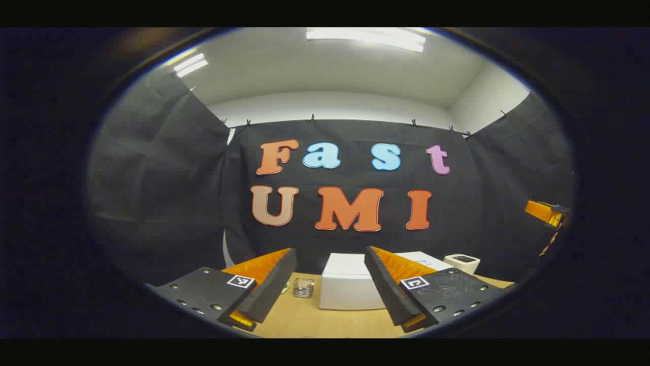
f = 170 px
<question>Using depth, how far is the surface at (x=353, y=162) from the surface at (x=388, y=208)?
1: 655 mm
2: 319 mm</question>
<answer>2</answer>
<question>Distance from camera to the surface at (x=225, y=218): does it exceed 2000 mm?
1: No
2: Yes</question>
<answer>1</answer>
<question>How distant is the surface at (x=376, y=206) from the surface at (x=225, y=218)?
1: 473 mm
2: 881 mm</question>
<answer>2</answer>
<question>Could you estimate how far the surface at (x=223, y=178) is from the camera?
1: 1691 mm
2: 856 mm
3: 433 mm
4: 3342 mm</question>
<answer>2</answer>
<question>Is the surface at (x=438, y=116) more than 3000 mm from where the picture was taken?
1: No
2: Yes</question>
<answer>1</answer>
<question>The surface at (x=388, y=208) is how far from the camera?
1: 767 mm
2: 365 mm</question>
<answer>1</answer>
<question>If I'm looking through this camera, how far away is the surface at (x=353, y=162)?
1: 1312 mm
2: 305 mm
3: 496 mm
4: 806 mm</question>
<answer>4</answer>
